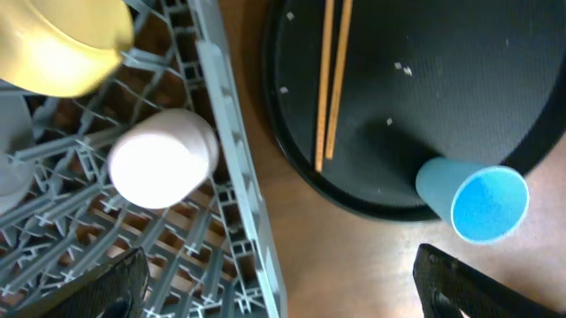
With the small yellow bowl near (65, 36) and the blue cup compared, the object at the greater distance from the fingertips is the blue cup.
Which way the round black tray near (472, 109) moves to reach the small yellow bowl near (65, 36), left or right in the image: left.
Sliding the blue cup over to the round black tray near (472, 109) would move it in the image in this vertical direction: up.
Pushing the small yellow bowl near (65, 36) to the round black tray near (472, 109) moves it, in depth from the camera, farther
